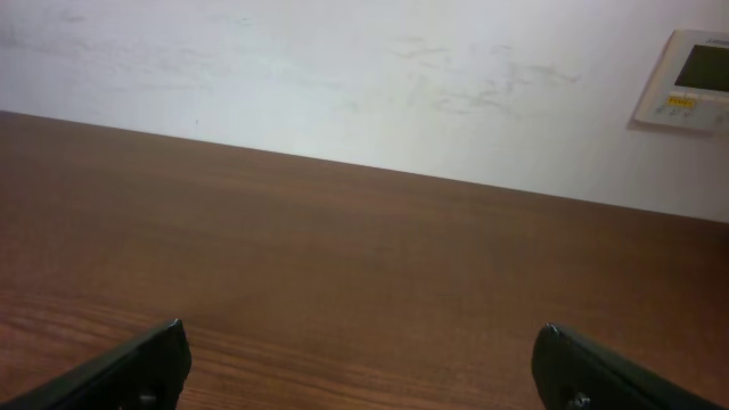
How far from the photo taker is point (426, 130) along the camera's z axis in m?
0.591

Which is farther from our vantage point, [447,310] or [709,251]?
[709,251]

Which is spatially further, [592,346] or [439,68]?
[439,68]

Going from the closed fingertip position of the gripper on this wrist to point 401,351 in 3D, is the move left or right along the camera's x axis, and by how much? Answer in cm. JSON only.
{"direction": "right", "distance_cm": 3.3}

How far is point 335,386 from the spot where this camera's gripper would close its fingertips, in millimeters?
203

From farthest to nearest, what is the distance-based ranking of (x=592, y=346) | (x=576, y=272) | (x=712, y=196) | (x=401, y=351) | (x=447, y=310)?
(x=712, y=196) → (x=576, y=272) → (x=447, y=310) → (x=401, y=351) → (x=592, y=346)

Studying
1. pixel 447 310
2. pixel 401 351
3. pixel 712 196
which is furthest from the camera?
pixel 712 196

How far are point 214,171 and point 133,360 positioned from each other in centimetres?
51.6

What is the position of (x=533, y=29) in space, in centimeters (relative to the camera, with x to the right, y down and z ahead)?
(24.0, -24.3, 51.0)

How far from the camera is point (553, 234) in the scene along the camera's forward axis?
0.500 metres

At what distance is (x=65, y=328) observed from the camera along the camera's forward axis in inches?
11.32

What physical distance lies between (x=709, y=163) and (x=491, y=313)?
485mm

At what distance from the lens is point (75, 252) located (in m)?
0.364

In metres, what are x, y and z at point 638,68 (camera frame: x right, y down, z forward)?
(0.391, -0.190, 0.516)

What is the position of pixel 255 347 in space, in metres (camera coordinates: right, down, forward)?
(-0.084, 0.115, 0.292)

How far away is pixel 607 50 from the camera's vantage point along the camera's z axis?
0.511 m

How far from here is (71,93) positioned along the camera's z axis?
63.2 cm

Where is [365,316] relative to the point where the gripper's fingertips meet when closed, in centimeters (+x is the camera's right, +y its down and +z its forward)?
(0.4, 6.7, 23.9)

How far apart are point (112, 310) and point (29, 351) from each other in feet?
0.181

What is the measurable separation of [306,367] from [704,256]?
55.0 cm

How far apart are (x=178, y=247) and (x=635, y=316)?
48.0 centimetres

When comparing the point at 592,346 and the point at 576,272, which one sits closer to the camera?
the point at 592,346

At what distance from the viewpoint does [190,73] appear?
1.946 feet

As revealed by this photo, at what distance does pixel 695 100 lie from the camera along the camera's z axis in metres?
0.520

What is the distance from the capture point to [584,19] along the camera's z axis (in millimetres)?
498

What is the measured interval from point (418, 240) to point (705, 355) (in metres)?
0.288

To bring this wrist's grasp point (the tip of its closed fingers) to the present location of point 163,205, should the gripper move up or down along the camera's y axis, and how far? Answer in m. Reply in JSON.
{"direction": "up", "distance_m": 0.032}
